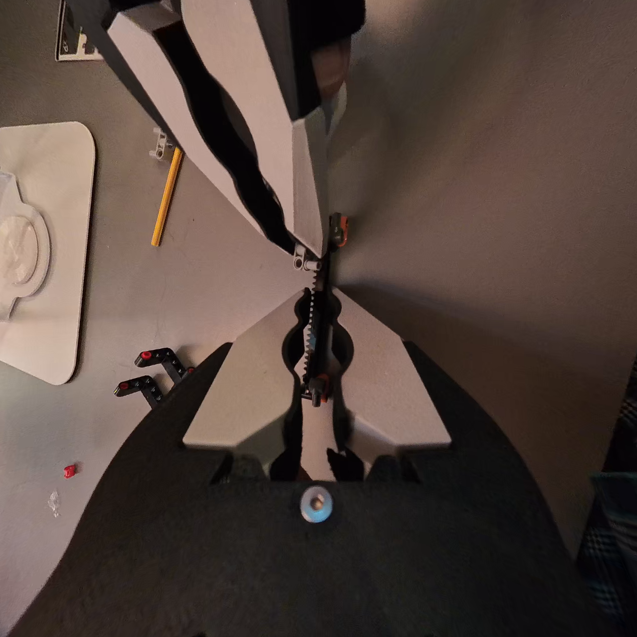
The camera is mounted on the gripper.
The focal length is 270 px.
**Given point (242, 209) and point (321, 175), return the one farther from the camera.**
point (242, 209)

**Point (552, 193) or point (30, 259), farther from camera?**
point (30, 259)

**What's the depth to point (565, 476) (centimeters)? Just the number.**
11.9

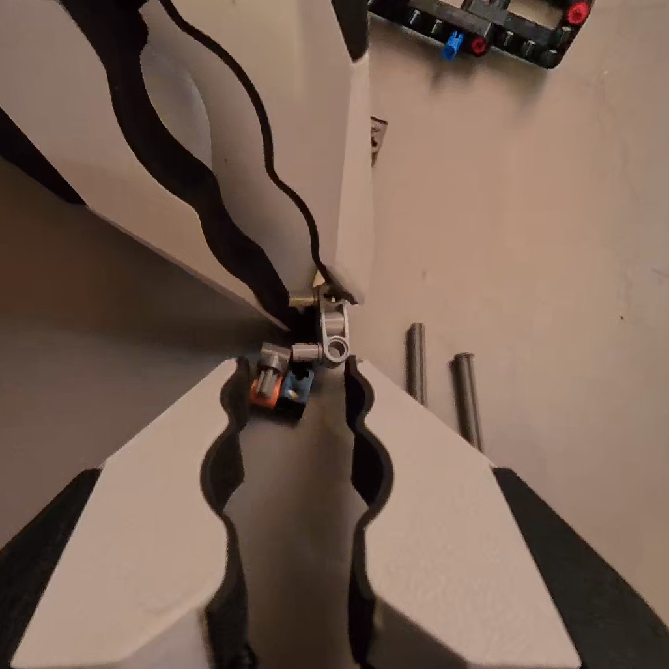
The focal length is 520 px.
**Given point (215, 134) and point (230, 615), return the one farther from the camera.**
point (215, 134)

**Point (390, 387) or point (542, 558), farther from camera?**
point (390, 387)

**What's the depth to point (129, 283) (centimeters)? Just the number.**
16.1

